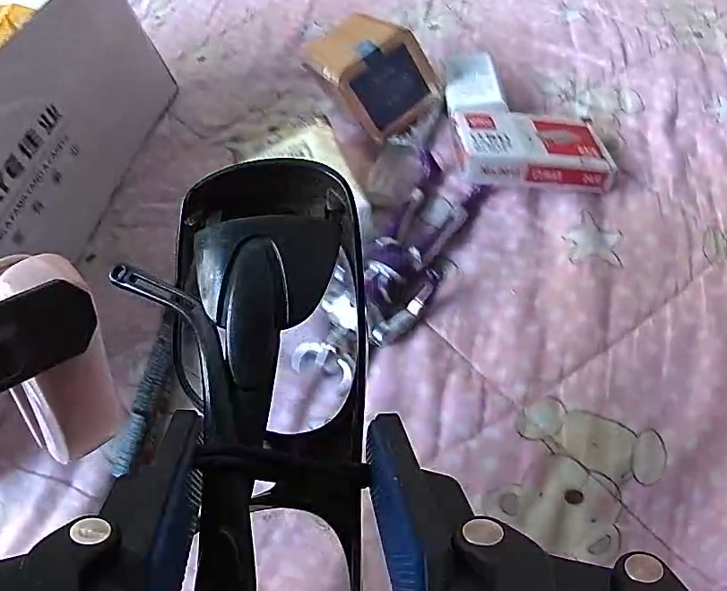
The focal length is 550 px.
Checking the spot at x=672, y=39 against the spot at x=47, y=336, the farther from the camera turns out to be the spot at x=672, y=39.
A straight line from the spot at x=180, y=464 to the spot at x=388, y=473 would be 0.039 m long.
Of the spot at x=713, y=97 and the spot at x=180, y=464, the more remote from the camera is the spot at x=713, y=97.
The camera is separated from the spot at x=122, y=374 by 0.241 m.
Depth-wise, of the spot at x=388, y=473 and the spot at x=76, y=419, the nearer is the spot at x=388, y=473.
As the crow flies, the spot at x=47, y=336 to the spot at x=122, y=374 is 0.144 m.
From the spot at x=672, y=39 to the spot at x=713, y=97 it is 0.057 m.
